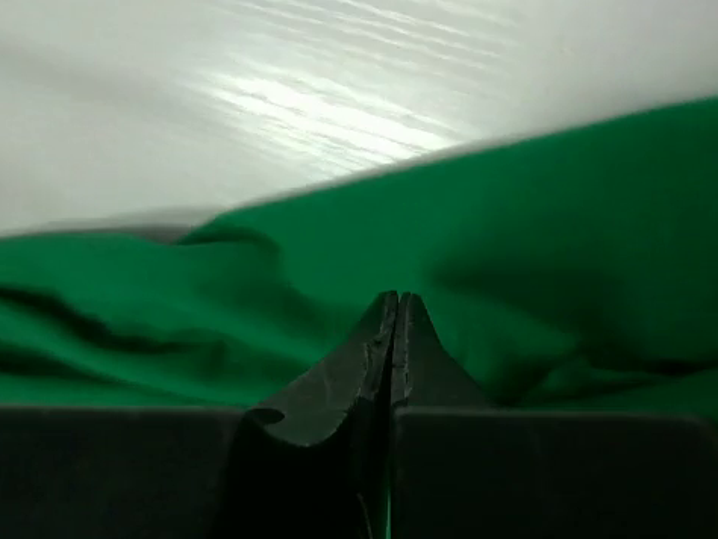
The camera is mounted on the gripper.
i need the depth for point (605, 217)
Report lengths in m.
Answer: ~0.131 metres
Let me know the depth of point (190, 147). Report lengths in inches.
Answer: ~6.9 inches
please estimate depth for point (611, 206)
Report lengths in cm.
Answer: ~13.0 centimetres
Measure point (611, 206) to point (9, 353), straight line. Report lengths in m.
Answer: ~0.219 metres
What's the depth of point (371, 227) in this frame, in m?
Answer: ~0.159 metres
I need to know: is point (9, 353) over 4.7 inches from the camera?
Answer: yes
